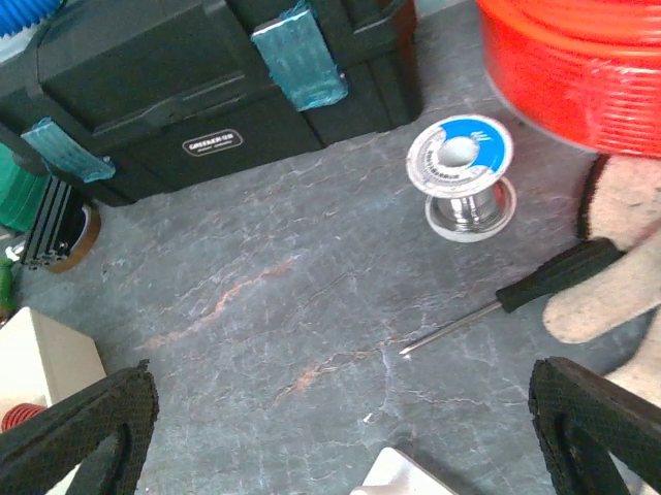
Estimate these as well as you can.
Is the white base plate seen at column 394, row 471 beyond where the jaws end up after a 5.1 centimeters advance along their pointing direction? yep
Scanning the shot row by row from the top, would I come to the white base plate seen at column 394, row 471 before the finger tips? nope
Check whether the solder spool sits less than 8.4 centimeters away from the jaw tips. nope
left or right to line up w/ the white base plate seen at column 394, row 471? right
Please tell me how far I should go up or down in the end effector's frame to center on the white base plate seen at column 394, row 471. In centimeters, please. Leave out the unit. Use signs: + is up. -14.5
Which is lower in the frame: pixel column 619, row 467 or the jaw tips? pixel column 619, row 467
